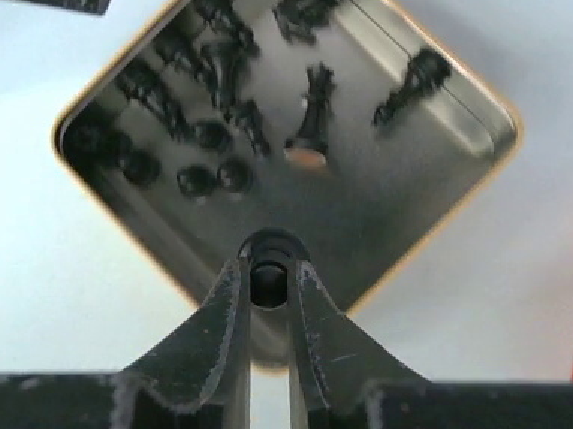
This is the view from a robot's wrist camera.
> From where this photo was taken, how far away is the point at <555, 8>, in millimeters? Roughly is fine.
340mm
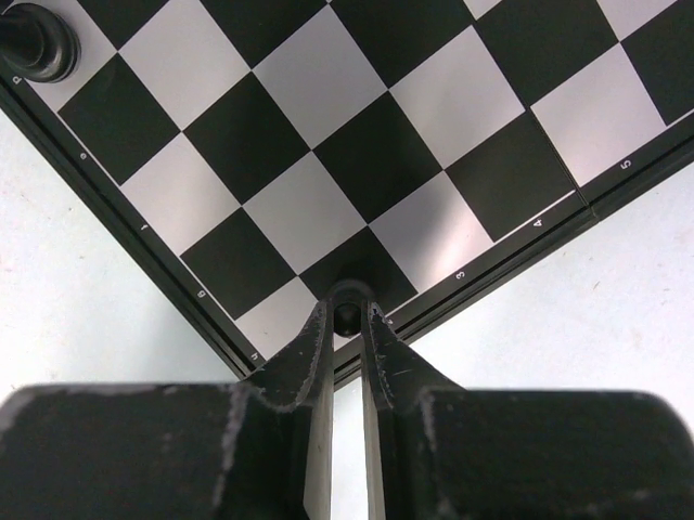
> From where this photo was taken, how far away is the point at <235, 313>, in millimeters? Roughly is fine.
180mm
